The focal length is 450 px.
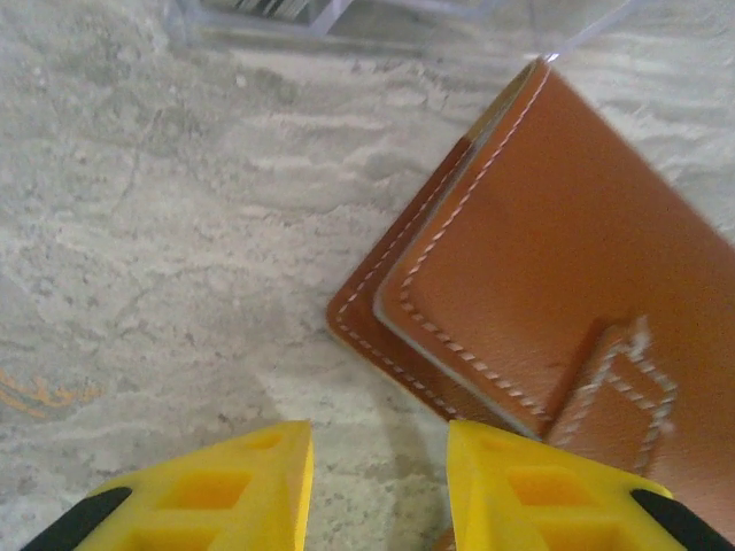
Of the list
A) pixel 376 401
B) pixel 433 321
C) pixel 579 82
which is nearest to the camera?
pixel 433 321

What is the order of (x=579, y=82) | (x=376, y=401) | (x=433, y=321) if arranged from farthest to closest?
(x=579, y=82)
(x=376, y=401)
(x=433, y=321)

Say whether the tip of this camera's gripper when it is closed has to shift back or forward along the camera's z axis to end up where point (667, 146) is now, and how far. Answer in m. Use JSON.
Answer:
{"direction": "forward", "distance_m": 0.035}

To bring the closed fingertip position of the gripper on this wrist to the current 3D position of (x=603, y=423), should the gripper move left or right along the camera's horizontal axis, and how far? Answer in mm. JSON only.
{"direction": "right", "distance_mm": 42}

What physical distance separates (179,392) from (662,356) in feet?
0.33

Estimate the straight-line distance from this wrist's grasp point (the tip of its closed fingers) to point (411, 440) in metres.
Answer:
0.01

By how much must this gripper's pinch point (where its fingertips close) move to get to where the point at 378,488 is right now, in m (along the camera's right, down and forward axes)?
(0.000, 0.012, 0.007)

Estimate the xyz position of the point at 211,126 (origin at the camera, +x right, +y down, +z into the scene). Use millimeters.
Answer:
(-36, -33, 100)

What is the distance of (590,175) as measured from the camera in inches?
3.64

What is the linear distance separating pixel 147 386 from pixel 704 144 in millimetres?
161

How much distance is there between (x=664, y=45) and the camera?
132 mm

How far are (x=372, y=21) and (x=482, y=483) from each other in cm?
10.6

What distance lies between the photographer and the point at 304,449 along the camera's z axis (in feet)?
0.28

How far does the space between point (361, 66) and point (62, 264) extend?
0.08 m

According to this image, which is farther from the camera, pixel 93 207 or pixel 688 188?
pixel 688 188

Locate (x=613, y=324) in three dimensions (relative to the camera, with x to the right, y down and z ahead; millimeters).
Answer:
(47, 9, 88)

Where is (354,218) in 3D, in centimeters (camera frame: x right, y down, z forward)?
(-0.4, -1.3, 10.5)

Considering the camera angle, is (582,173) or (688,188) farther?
(688,188)

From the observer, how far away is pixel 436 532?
0.334ft

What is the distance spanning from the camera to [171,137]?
0.10 m

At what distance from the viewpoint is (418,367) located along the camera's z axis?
8.8 centimetres

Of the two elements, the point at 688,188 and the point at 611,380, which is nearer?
the point at 611,380

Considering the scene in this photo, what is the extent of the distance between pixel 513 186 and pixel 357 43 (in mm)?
56

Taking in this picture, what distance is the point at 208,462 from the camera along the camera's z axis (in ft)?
0.23

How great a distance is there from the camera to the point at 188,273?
3.77 inches

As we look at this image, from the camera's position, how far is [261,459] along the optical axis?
72 millimetres
